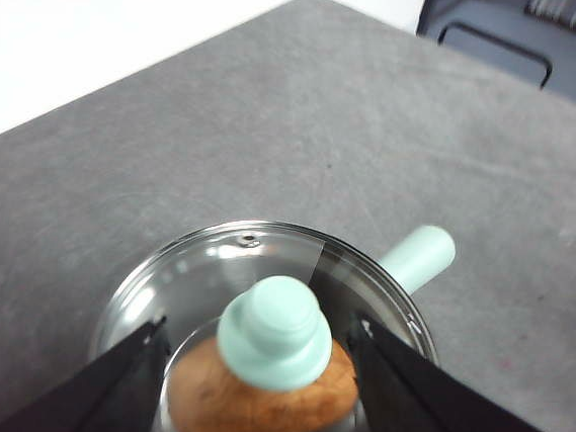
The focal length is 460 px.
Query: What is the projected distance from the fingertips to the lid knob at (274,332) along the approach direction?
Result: 0.047 metres
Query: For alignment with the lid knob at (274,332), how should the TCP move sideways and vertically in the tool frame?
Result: right by 0.005 metres; down by 0.034 metres
